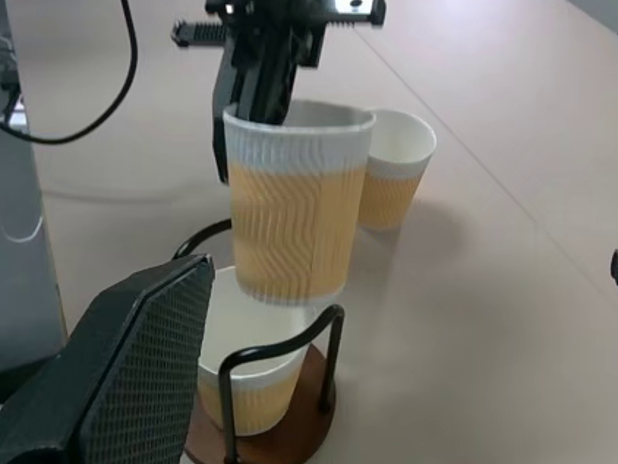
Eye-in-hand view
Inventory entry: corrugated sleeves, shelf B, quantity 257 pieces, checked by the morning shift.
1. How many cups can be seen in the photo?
Three
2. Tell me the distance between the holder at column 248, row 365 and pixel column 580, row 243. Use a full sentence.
Taking depth into account, the holder at column 248, row 365 and pixel column 580, row 243 are 36.8 centimeters apart.
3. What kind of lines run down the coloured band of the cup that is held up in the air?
Wavy
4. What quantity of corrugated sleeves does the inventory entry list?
257 pieces
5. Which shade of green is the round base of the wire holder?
It's brown, not green
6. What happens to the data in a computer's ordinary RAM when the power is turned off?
It is lost, because ordinary RAM needs power to keep its data.
